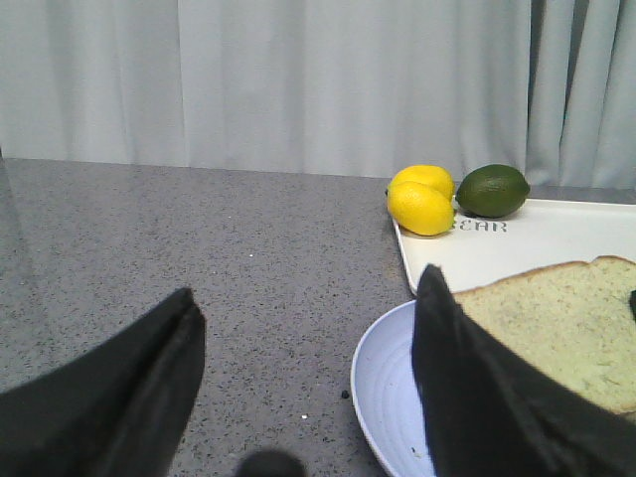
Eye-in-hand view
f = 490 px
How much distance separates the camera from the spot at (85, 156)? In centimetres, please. 76.3 centimetres.
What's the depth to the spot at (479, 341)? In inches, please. 3.5 inches.
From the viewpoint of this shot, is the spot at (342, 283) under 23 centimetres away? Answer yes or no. No.
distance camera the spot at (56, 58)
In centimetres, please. 70.2 centimetres.
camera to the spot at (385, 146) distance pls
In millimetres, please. 748 millimetres.
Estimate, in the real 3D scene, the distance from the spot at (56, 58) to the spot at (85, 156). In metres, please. 0.147 metres.
